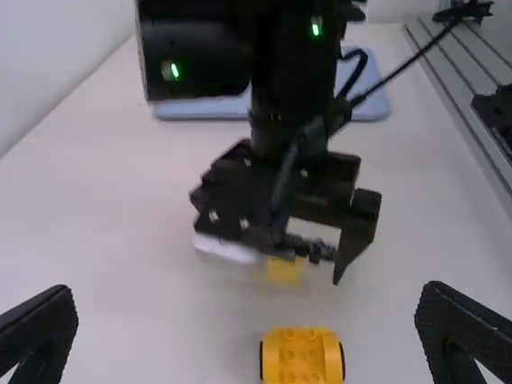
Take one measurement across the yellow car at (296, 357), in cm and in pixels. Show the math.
Real size ≈ 5.7 cm
Opposite edges: (260, 357), (343, 357)
Size in pixels = 343 - 260 = 83 px
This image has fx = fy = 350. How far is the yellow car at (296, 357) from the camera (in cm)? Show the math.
Depth = focal length × real size / size in pixels = 350 × 5.7 / 83 = 24.0 cm
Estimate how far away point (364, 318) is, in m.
0.296
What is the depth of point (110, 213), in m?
0.416
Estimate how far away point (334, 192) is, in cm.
22.7
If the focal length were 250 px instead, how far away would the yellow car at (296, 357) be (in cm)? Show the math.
Depth = focal length × real size / size in pixels = 250 × 5.7 / 83 = 17.2 cm
